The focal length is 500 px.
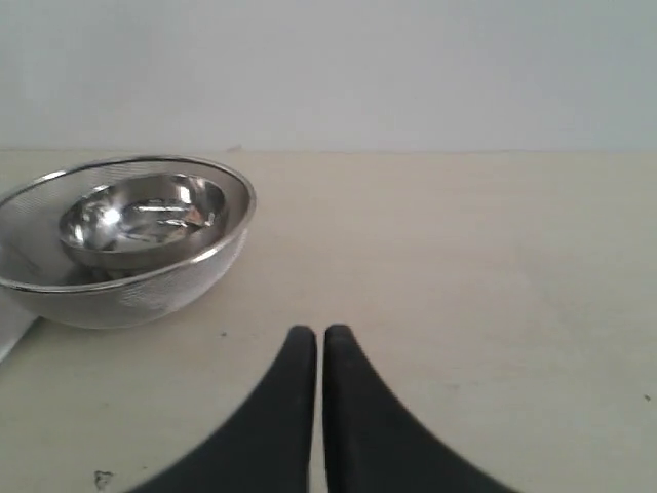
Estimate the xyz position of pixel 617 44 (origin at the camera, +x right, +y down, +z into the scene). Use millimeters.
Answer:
(329, -205, 579)

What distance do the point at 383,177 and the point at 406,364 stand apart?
31.1cm

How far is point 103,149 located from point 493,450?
25.78 inches

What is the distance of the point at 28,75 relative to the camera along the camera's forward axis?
705 mm

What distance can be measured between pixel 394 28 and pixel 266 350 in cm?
41.3

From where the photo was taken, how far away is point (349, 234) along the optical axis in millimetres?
515

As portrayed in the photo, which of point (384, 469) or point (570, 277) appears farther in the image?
point (570, 277)

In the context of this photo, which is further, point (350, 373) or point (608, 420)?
point (608, 420)

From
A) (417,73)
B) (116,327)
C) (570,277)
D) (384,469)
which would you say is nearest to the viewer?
(384,469)

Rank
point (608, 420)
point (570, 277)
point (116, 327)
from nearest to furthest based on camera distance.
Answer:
point (608, 420) < point (116, 327) < point (570, 277)

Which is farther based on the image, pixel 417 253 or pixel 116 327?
pixel 417 253

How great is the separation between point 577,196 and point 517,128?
0.412 ft

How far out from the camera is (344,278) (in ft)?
1.479

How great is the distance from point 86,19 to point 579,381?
676 millimetres

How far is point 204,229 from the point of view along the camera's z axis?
406 mm

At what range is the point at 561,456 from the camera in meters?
0.295

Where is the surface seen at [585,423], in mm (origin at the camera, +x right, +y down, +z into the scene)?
(158, 121, 314)

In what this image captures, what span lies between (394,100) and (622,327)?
377 mm

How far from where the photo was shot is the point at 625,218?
52.6cm

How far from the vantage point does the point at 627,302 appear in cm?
41.1

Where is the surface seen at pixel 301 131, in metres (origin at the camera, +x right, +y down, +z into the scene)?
(-0.035, -0.127, 0.686)

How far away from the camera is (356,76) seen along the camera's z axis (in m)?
0.635

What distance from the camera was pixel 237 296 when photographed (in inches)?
17.08
